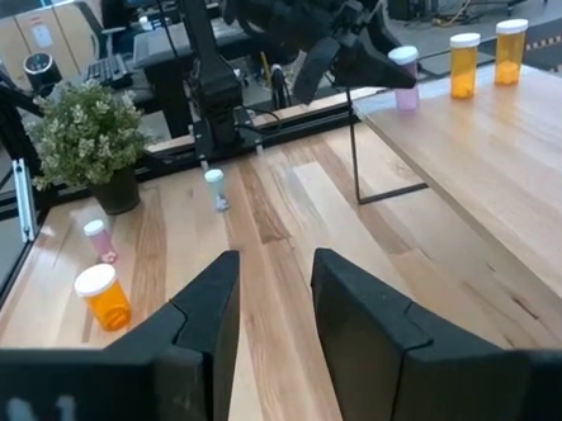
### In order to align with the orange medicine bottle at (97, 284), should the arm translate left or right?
left

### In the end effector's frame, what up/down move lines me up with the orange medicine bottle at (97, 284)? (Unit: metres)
down: 0.187

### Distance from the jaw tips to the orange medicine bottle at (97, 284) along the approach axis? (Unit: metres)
0.280

